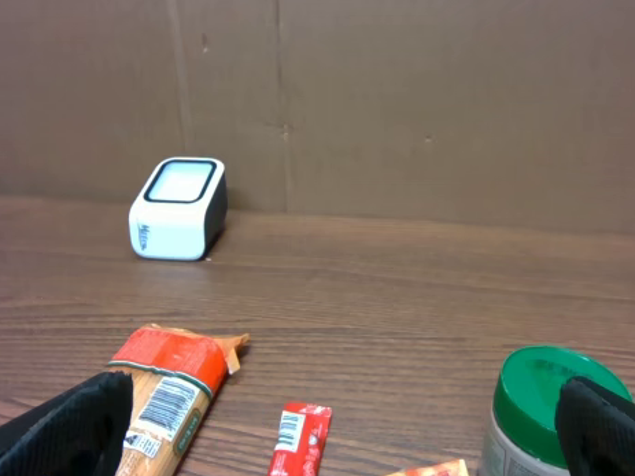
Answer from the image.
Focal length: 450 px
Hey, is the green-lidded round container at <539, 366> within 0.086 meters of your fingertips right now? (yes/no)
no
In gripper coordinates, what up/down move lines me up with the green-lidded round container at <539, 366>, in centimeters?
down: 9.6 centimeters
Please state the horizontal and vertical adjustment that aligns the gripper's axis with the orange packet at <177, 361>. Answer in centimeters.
left: 12.3 centimeters, down: 14.5 centimeters
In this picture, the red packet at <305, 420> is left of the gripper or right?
left
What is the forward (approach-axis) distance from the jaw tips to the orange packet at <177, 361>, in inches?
about 7.1 inches
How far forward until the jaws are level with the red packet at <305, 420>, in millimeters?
about 151 millimeters
